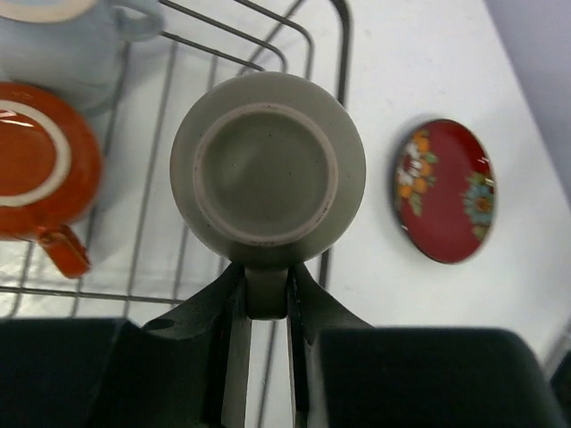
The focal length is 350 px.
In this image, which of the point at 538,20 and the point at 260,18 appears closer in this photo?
the point at 260,18

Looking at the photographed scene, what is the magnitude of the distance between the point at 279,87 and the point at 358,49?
0.981ft

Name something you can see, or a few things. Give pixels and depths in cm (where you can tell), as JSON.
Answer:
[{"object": "wire rack", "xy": [343, 36]}, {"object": "orange mug", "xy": [36, 169], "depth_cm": 16.5}, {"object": "grey cup", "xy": [268, 169], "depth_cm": 10.4}, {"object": "pale blue cup", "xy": [62, 45], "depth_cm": 16.6}]

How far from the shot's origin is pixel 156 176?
0.266m

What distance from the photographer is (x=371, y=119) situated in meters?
0.362

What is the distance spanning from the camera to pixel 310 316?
8.0cm

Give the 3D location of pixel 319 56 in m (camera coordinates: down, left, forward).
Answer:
(-0.155, -0.034, 0.337)

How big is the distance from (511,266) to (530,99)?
26.0 centimetres

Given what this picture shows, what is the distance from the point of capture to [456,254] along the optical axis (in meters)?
0.388

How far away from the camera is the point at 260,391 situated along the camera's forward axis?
0.976 ft

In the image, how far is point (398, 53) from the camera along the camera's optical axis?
38.2cm

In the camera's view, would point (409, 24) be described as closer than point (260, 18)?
No

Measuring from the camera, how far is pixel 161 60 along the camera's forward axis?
271 millimetres

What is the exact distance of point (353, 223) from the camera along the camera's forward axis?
0.346m

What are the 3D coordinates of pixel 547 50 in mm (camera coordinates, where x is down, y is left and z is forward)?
(-226, -359, 471)

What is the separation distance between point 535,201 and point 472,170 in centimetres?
15.0

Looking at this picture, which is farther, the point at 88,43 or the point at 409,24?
the point at 409,24
